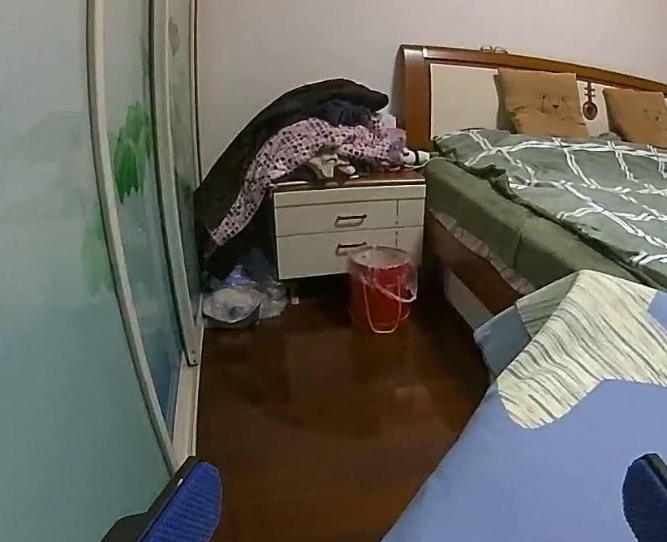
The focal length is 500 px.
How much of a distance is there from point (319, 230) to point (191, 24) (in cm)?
100.5

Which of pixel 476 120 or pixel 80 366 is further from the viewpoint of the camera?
pixel 476 120

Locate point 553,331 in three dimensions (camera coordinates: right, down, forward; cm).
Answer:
(14.9, 4.0, 31.5)

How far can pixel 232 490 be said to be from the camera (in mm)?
1154

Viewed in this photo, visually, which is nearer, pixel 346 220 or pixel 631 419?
pixel 631 419

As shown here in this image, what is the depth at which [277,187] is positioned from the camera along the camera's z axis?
1806 millimetres

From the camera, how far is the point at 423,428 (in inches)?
52.86

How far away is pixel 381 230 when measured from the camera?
6.258 feet

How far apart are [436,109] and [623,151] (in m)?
0.863

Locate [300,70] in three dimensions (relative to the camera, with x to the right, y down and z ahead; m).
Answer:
(-0.166, -0.874, 2.056)

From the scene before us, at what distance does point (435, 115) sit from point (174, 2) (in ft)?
4.019

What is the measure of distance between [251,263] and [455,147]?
94.8 centimetres

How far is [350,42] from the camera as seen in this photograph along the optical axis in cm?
203.9

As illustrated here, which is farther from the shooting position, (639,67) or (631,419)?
(639,67)

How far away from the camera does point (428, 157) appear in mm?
2057

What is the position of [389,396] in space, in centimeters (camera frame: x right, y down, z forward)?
(16.8, 38.1, 148.2)

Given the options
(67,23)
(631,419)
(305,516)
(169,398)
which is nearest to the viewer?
(631,419)

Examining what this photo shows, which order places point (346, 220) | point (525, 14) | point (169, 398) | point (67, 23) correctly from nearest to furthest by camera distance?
1. point (67, 23)
2. point (169, 398)
3. point (346, 220)
4. point (525, 14)

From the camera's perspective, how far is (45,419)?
45.2 cm

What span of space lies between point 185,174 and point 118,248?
3.611 ft

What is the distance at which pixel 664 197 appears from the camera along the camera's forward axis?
1524mm

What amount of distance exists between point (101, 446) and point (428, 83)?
1.951 metres

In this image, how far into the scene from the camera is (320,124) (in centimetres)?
181.3
